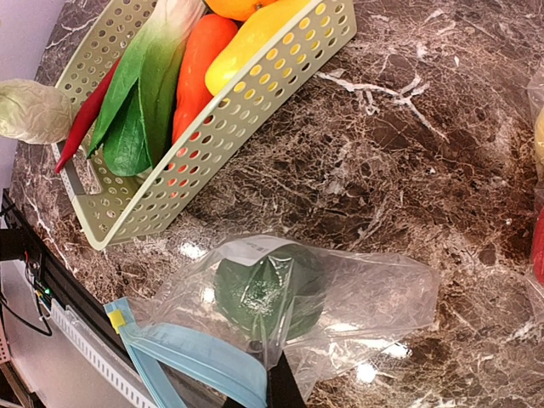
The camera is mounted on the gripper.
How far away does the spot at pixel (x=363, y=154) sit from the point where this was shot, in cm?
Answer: It's roughly 21.2 cm from the lens.
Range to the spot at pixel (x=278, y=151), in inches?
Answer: Somewhere near 9.5 in.
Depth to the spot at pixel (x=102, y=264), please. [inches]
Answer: It's about 13.2 in away.
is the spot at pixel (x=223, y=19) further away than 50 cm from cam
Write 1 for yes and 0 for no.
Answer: 0
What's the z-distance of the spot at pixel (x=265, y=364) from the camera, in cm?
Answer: Approximately 7.8 cm.
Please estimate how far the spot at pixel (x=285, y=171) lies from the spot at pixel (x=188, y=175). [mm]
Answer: Roughly 79 mm.
